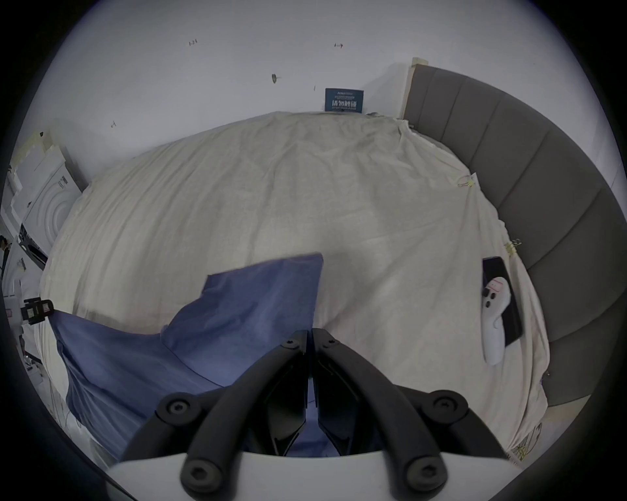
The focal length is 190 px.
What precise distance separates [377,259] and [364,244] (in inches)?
1.17

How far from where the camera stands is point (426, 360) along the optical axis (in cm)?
18.2

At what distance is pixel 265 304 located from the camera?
0.730ft

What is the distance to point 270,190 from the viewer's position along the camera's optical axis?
0.343 meters

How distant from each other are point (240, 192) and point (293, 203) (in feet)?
0.381

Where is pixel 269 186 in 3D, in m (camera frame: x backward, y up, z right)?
(-0.351, 0.129, -0.088)

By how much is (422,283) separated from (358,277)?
3.77 inches

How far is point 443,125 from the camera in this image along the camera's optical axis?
1.340 feet

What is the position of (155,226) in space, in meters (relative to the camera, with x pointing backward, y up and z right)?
(-0.304, 0.053, -0.340)

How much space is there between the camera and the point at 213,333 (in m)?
0.203

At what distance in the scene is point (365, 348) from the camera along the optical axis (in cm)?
19.8

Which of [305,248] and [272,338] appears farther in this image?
[305,248]

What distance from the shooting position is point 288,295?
0.226 m

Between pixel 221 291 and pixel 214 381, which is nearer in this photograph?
pixel 214 381

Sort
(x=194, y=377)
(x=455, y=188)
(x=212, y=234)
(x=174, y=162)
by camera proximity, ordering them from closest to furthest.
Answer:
(x=194, y=377) → (x=212, y=234) → (x=455, y=188) → (x=174, y=162)

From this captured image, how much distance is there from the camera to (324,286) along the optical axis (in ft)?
0.789

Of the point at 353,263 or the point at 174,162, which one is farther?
the point at 174,162

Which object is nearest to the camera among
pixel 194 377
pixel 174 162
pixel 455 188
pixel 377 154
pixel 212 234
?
pixel 194 377

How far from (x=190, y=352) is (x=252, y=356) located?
0.301ft

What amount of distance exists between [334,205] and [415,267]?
6.65 inches

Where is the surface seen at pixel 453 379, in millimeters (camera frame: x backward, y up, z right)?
(-162, -173, 188)

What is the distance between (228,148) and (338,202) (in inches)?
16.08

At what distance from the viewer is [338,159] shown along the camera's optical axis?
40.0cm
